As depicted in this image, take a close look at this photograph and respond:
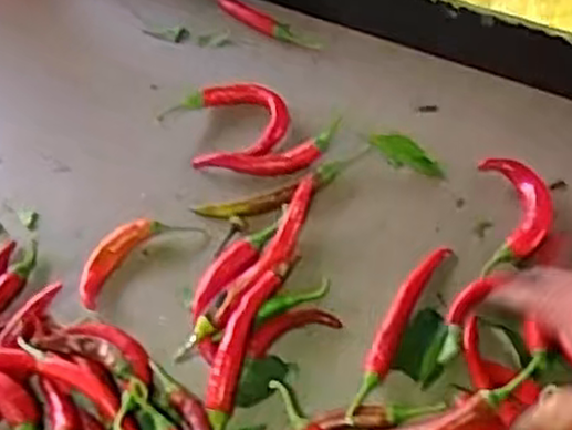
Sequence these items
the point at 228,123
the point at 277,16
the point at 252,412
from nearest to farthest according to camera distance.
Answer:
the point at 252,412, the point at 228,123, the point at 277,16

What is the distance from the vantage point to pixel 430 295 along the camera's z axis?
0.590 m

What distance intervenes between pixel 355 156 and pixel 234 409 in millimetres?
219

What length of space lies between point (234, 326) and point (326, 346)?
2.55 inches

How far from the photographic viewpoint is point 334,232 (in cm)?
63.9

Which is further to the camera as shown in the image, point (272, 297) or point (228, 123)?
point (228, 123)

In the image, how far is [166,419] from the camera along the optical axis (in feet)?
1.791

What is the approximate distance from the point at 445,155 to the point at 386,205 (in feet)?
0.204

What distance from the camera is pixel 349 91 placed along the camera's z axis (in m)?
0.695

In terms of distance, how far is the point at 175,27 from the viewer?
798mm

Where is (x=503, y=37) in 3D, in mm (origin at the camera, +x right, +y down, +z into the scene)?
(174, -142, 666)

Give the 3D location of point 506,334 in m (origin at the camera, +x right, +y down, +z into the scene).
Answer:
(0.144, 0.078, 0.545)

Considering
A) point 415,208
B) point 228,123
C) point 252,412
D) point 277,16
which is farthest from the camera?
point 277,16

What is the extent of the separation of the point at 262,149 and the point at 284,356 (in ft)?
0.616

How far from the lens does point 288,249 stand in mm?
612

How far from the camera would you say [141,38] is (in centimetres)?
80.7

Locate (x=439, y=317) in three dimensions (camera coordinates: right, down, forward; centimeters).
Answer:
(10.5, 7.0, 57.2)

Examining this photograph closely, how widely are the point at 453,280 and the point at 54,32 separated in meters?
0.477

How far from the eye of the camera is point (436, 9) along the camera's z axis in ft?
2.251

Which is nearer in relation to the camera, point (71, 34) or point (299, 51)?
point (299, 51)

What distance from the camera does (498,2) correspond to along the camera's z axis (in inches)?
42.58

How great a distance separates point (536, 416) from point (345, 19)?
16.62 inches

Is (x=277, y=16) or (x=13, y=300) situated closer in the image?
(x=13, y=300)
